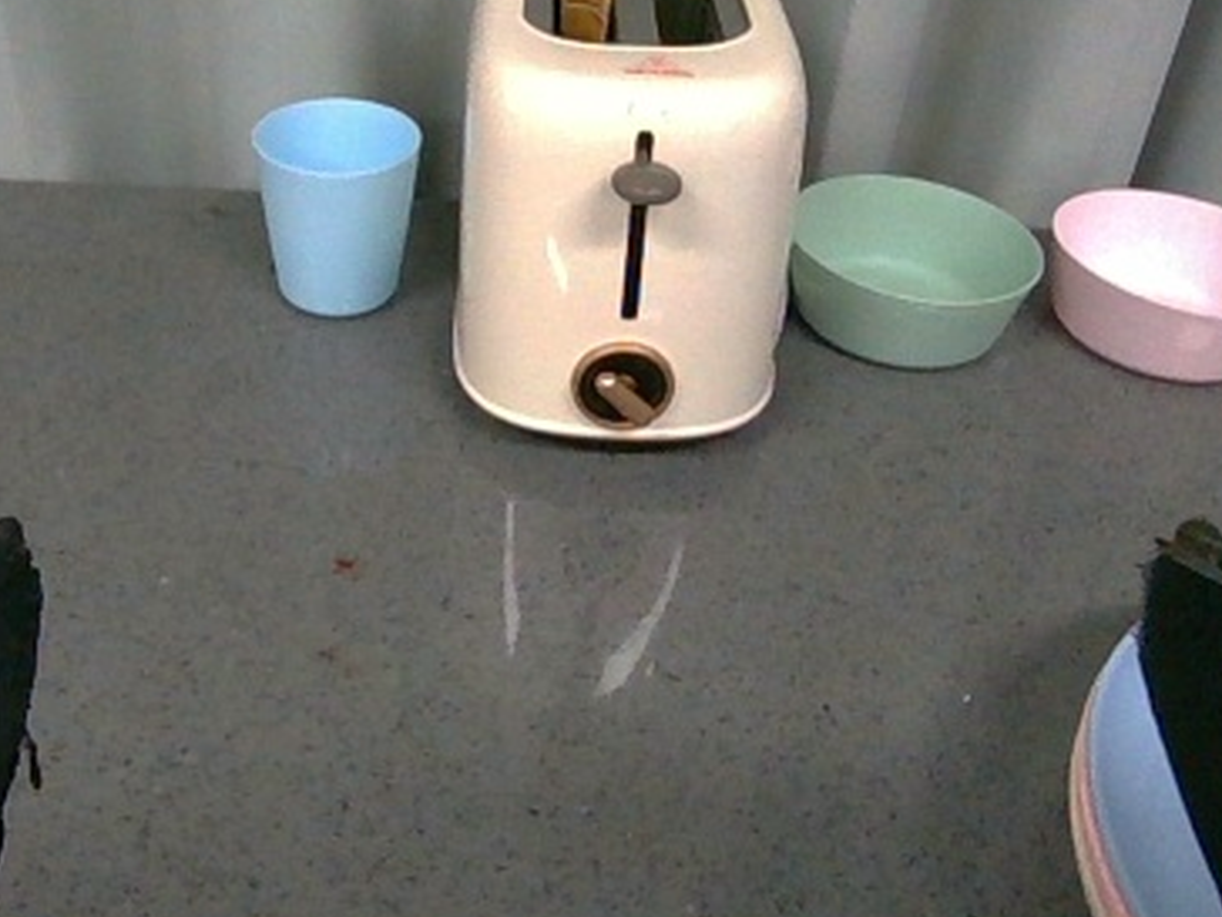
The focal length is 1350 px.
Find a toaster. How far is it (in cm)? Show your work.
Location: (636, 159)
Opposite edges: (465, 169), (797, 185)
Apparent span = √((797 − 465)² + (185 − 169)²) = 332 px
Actual span ≈ 12.5 cm
Depth = focal length × actual span / apparent span = 1350 × 12.5 / 332 = 50.8 cm
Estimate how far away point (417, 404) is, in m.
0.59
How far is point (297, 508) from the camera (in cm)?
52.7
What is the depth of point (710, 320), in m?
0.52
